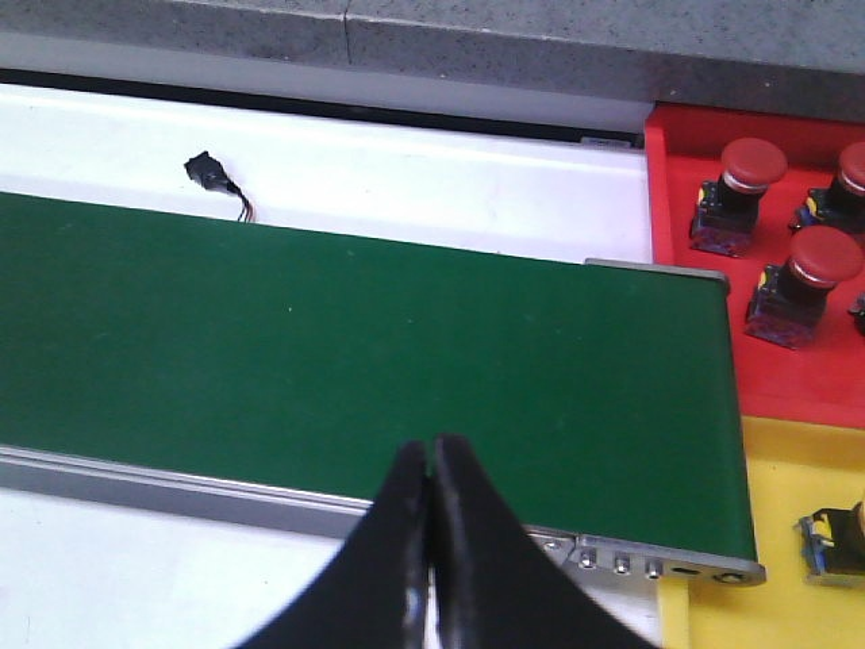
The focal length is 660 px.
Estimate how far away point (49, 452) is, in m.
0.307
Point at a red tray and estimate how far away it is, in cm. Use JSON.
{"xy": [812, 384], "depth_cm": 40.3}
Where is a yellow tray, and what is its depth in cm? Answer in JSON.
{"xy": [806, 467], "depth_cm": 37.4}
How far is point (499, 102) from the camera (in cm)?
50.6
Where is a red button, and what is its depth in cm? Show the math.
Location: (752, 161)
Endpoints: (722, 162), (785, 162)
Size in pixels = 785 - 722 = 63 px
True size: about 3.6 cm
Distance = focal length * true size / size in pixels = 660 * 3.6 / 63 = 37.7 cm
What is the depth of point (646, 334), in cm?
34.7
